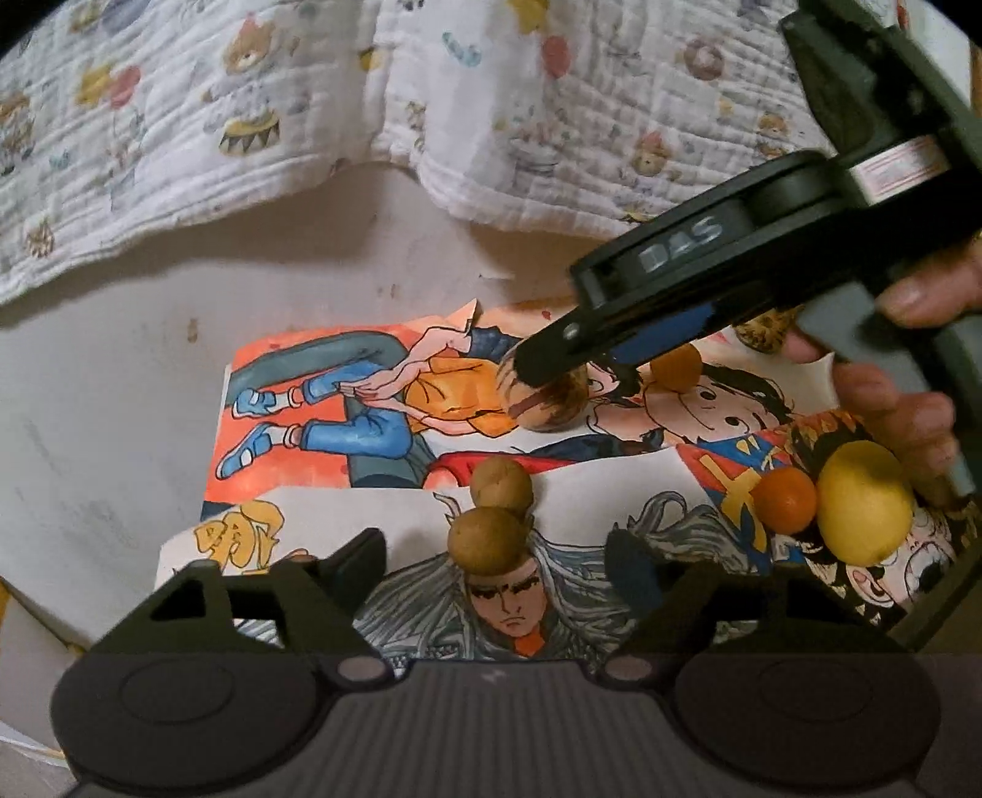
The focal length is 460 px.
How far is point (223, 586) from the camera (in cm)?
7.6
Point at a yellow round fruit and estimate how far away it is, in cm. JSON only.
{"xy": [867, 503], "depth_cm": 14.9}
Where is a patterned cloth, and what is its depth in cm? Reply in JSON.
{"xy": [584, 117], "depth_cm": 20.8}
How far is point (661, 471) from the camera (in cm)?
21.8
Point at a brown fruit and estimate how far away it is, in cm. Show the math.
Pixel: (499, 483)
Endpoints: (471, 476), (533, 492)
Apparent span = √((533 - 471)² + (492 - 476)²) = 64 px
Physical span ≈ 2.6 cm
Depth = focal length × physical span / apparent span = 460 × 2.6 / 64 = 18.7 cm
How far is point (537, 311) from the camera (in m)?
0.33
